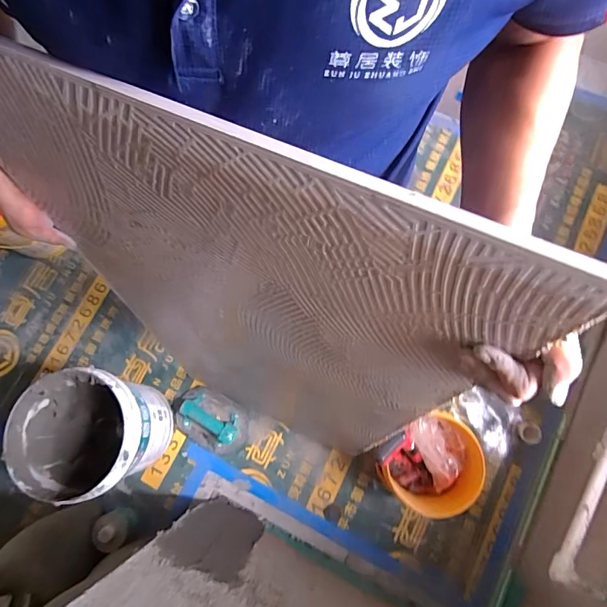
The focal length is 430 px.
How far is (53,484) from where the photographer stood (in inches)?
41.15

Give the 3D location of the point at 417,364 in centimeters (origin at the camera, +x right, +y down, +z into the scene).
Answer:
(11.5, 6.1, 43.5)

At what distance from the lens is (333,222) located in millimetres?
286

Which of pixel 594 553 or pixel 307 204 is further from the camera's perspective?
pixel 594 553

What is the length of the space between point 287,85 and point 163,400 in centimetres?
123.6

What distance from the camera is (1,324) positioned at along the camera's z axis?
1.48 metres

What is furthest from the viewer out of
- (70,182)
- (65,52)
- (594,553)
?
(594,553)

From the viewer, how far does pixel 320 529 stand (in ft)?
4.22

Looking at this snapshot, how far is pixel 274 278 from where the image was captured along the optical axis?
40.9 centimetres

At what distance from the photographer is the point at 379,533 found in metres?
1.28

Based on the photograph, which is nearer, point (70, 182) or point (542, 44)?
point (542, 44)

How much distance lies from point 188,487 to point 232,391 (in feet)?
1.03

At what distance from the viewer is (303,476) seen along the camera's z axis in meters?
1.31

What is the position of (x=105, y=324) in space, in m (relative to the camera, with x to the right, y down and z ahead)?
(-0.684, 0.072, 1.478)

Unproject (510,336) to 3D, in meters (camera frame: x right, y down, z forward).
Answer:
(0.150, 0.024, 0.312)

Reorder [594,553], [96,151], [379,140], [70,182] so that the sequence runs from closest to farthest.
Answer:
[379,140] → [96,151] → [70,182] → [594,553]

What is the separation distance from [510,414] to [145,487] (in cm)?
114.7

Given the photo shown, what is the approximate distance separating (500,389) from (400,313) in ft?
0.32

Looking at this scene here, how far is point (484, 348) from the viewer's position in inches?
13.13

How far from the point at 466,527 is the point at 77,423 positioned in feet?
3.87

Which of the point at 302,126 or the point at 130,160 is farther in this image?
the point at 130,160

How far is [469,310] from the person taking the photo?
12.15 inches

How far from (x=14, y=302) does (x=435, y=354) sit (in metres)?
1.59
